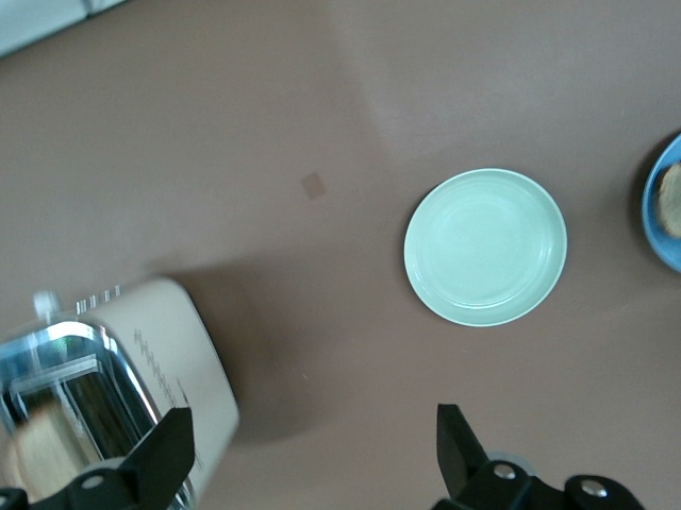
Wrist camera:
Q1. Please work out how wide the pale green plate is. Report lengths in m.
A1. Roughly 0.199 metres.

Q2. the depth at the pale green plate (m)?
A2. Roughly 0.524 metres.

